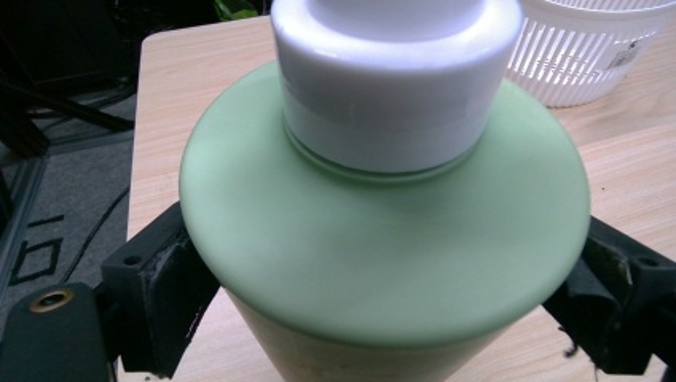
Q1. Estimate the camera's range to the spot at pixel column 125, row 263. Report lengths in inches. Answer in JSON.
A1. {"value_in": 2.5}

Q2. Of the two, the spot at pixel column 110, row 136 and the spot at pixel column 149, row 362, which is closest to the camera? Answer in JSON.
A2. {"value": "spot at pixel column 149, row 362"}

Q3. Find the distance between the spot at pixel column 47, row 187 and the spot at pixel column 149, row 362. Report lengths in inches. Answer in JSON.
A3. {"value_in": 61.8}

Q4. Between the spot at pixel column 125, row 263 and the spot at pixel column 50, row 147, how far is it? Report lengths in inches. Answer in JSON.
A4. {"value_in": 68.6}

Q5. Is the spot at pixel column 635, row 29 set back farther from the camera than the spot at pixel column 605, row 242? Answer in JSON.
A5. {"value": true}

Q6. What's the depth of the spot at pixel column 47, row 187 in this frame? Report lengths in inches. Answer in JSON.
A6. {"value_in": 49.4}

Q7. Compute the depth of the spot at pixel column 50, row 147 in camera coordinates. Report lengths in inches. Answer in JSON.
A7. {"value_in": 54.6}

